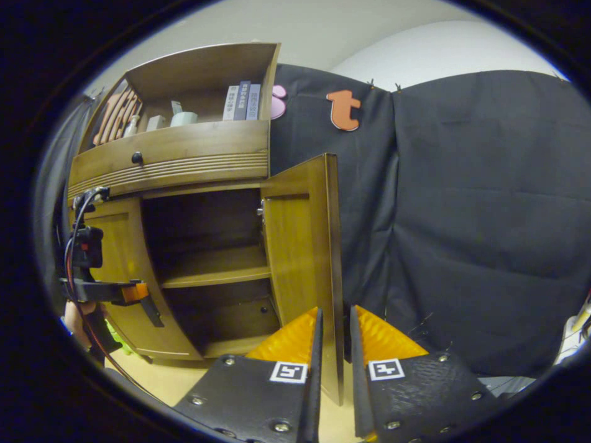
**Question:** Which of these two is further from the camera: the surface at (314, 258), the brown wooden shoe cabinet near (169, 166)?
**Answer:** The brown wooden shoe cabinet near (169, 166).

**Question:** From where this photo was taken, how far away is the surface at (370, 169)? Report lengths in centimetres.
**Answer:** Roughly 68.4 centimetres.

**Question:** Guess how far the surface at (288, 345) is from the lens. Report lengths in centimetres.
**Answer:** Roughly 8.8 centimetres.

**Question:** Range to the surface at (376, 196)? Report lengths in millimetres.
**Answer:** Roughly 666 millimetres.

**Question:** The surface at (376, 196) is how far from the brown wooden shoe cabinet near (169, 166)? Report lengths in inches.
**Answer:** Roughly 25.0 inches.

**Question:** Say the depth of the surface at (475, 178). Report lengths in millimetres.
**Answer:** Roughly 376 millimetres.

